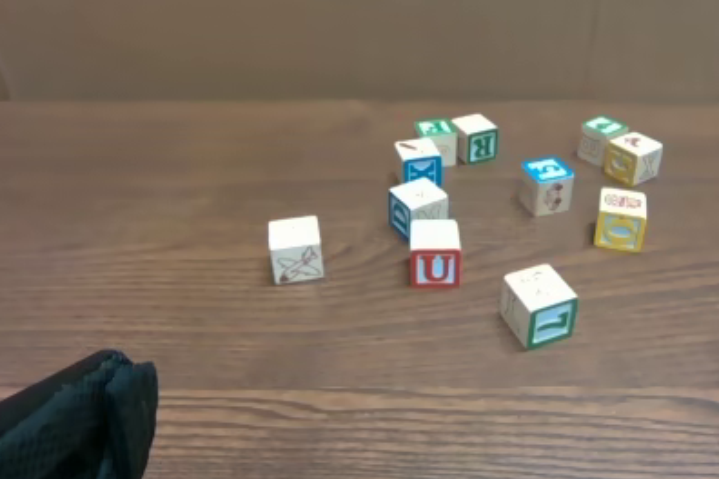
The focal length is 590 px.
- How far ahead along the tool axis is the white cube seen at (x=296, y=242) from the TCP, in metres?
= 0.232
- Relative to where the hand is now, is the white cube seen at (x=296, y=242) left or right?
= left
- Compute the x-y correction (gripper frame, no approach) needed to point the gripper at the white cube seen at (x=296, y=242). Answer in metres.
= left 0.077 / down 0.120
